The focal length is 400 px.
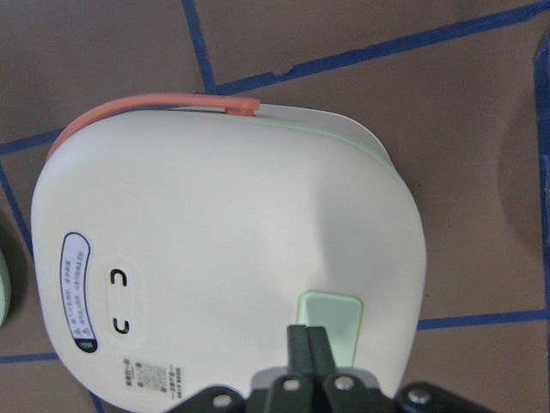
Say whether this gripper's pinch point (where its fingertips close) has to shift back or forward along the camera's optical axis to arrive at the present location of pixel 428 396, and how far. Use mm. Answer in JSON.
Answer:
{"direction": "back", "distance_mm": 56}

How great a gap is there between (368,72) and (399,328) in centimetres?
20.3

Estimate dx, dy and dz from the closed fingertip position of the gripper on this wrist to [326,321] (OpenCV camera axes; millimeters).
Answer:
(8, -12, 2)

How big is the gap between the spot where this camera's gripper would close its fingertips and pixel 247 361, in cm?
3.3

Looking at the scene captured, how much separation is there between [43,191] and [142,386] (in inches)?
4.11

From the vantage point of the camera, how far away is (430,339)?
361mm

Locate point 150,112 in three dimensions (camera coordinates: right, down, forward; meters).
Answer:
(-0.060, -0.042, 0.184)

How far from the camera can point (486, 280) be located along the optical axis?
1.095 ft

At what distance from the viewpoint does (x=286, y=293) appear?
0.537ft

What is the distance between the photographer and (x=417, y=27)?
0.286 meters

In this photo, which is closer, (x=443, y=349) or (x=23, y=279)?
(x=443, y=349)

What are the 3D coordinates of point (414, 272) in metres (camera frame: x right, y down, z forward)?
(0.056, 0.029, 0.166)

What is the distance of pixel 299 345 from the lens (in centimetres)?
14.0

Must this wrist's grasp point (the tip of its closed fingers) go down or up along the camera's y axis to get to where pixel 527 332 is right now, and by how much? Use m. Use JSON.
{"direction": "down", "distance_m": 0.051}

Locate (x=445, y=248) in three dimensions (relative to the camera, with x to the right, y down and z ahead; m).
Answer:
(0.138, 0.037, 0.332)

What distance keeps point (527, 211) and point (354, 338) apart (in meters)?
0.225

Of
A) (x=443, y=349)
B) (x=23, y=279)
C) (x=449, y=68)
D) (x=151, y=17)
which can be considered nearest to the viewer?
(x=449, y=68)

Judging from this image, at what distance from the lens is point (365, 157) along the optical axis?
164 millimetres

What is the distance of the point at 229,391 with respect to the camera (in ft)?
0.351

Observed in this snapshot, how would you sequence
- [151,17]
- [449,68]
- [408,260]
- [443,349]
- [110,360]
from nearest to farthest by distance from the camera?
[408,260]
[110,360]
[449,68]
[151,17]
[443,349]

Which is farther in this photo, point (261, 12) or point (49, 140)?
point (49, 140)

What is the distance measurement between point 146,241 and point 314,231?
74 mm

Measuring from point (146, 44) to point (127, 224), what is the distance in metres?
0.212

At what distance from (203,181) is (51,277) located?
9.4 centimetres

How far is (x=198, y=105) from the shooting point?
0.193m

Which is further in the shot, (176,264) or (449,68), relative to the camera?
(449,68)

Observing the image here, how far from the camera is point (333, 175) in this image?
157mm
